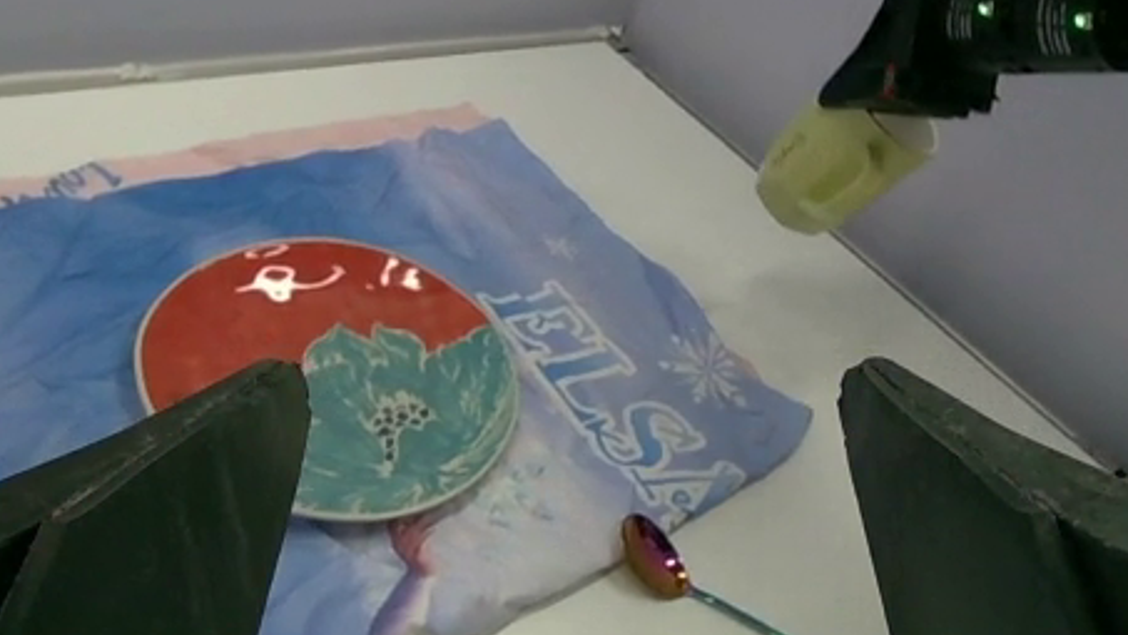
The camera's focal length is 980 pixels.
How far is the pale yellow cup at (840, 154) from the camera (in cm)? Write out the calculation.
Actual span ≈ 7.4 cm
Endpoints: (805, 108), (873, 197)
Span in the image = sqrt((873 - 805)^2 + (197 - 108)^2) = 112 px
Distance = focal length * actual span / span in the image = 980 * 7.4 / 112 = 64.8 cm
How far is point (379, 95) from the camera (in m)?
0.834
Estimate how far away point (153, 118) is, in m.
0.710
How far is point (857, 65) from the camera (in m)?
0.600
